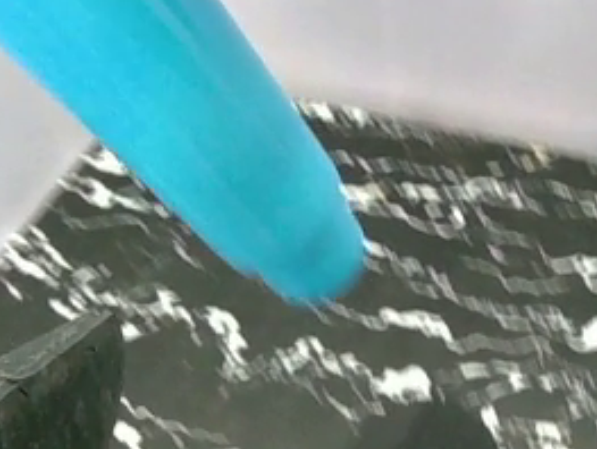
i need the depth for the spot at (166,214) about 76.0 centimeters
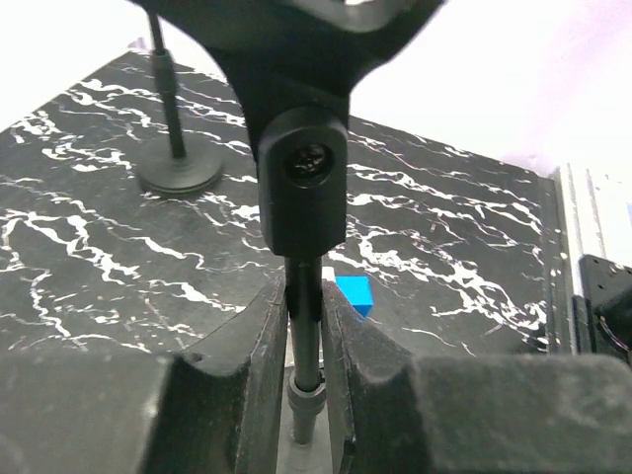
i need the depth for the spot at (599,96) about 51.6 centimeters
